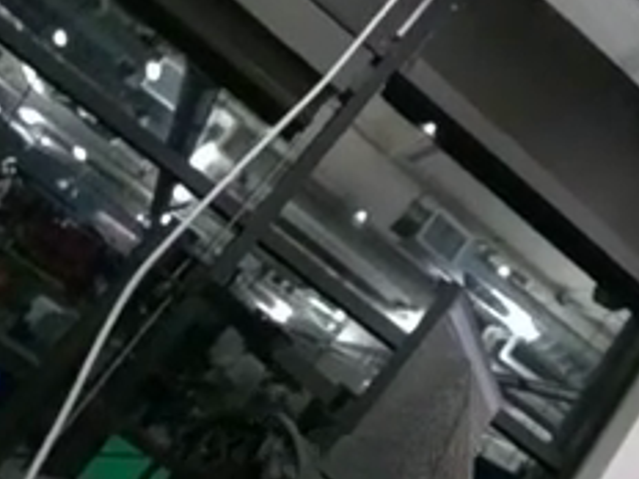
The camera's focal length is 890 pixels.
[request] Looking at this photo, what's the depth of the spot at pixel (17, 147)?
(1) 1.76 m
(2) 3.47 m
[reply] 2
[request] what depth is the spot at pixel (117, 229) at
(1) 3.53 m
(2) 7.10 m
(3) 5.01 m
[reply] 1
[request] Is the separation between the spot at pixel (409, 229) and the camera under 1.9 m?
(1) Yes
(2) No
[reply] 2
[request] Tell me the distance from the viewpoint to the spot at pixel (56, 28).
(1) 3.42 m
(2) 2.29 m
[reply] 1
